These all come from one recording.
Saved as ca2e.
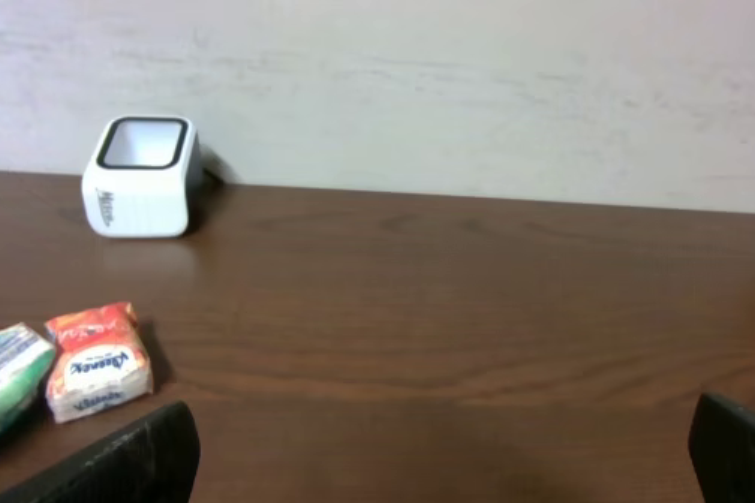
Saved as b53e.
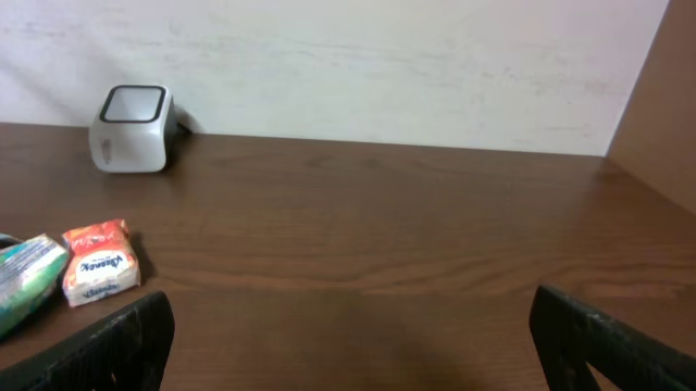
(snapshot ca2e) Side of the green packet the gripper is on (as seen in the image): right
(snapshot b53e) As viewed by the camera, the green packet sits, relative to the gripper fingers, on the left.
